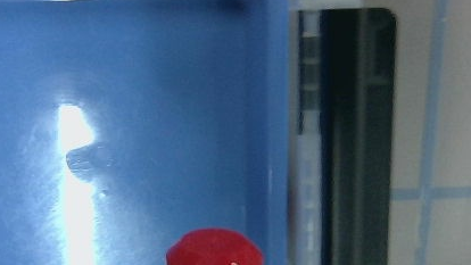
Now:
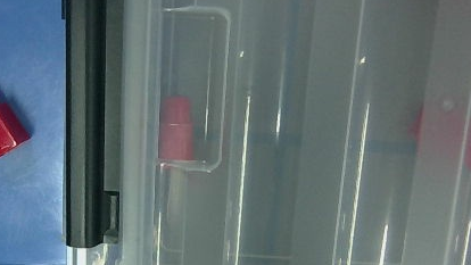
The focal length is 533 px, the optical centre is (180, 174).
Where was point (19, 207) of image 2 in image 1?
out of view
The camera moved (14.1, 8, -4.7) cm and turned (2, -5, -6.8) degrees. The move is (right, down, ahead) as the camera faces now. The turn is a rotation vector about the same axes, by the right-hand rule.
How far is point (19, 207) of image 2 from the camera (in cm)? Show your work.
Match in image 1: out of view, so can't triangulate
Depth by eye ≈ 48.6 cm
